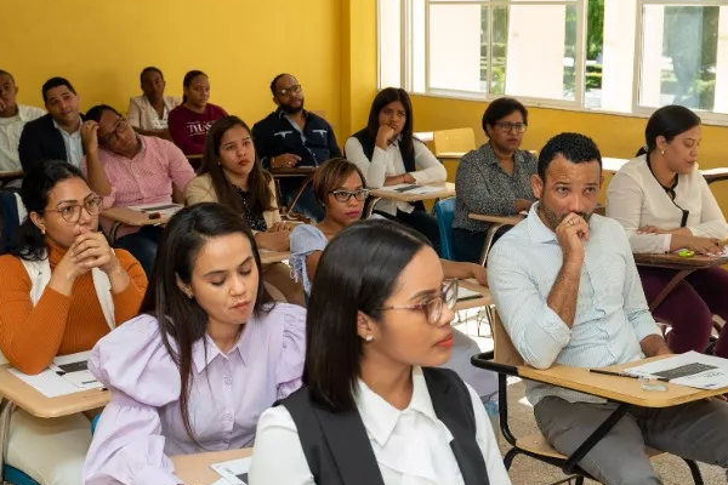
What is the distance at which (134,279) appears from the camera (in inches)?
140

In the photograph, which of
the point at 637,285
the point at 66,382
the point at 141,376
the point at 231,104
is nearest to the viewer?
the point at 141,376

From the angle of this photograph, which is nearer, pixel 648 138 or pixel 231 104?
pixel 648 138

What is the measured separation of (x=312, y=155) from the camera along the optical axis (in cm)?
800

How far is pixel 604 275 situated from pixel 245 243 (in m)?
1.28

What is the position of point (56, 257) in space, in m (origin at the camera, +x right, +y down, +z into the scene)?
(-0.89, 0.04, 3.45)

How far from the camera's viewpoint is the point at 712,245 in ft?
15.5

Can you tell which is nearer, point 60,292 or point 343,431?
point 343,431

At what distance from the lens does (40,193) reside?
341 centimetres

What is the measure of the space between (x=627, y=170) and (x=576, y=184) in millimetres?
1819

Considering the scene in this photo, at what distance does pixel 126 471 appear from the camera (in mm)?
2362

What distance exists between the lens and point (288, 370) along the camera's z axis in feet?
8.95

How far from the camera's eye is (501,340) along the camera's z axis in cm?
338

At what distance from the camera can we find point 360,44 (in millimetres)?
10515

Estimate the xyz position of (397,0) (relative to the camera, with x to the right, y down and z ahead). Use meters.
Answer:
(0.30, -2.14, 10.51)

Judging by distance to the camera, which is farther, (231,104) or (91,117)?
(231,104)

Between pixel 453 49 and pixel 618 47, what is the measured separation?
1952 millimetres

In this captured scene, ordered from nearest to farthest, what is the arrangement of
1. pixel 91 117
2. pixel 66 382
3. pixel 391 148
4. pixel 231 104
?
pixel 66 382 → pixel 391 148 → pixel 91 117 → pixel 231 104

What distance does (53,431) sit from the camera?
3147 mm

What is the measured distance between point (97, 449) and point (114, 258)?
1.01 metres

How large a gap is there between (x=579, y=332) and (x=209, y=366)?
4.09ft

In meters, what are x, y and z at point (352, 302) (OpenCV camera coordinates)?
(-0.02, 0.10, 1.96)

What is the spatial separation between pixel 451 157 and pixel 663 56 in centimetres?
176
